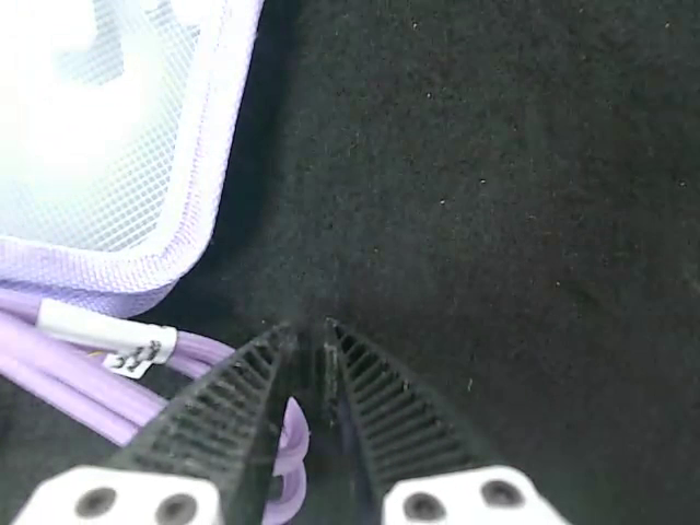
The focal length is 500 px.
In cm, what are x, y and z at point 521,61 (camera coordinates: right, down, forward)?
(5.4, -6.0, 15.2)

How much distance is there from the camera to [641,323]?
14.8 cm

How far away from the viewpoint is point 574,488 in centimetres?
14.3

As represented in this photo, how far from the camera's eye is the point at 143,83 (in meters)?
0.143

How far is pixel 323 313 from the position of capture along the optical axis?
143 millimetres

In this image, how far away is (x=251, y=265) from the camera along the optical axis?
0.468 feet

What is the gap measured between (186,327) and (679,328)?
0.145m

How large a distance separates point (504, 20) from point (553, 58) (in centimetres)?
1.9

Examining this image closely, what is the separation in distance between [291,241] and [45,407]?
0.081 meters

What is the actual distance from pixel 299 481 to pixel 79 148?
109 millimetres

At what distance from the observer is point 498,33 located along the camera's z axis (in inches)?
6.00

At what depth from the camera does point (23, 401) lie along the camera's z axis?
0.448 feet

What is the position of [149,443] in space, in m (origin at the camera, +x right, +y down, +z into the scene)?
(-0.034, 0.032, 0.087)

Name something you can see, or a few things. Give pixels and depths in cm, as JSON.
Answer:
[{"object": "strap", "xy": [202, 361], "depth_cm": 13.0}]

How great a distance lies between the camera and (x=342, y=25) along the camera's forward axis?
14.6 centimetres
